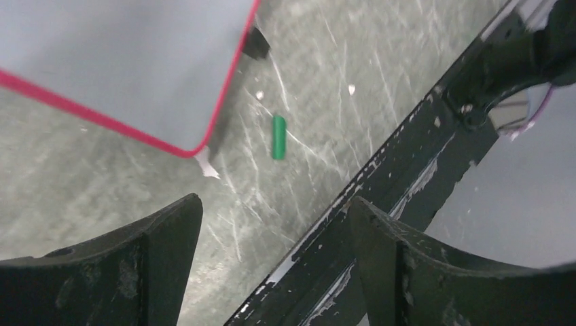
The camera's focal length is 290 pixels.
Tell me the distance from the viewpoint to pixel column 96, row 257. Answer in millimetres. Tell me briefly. Estimated at 70 millimeters.
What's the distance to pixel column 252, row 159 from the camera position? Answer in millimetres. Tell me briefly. Somewhere near 283 millimeters.
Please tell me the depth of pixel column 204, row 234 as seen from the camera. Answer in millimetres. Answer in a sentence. It's about 266 millimeters away.
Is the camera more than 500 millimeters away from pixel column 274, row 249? No.
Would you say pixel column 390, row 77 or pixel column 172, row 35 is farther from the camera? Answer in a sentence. Pixel column 390, row 77 is further away.
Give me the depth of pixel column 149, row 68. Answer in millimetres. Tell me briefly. 170 millimeters or so.
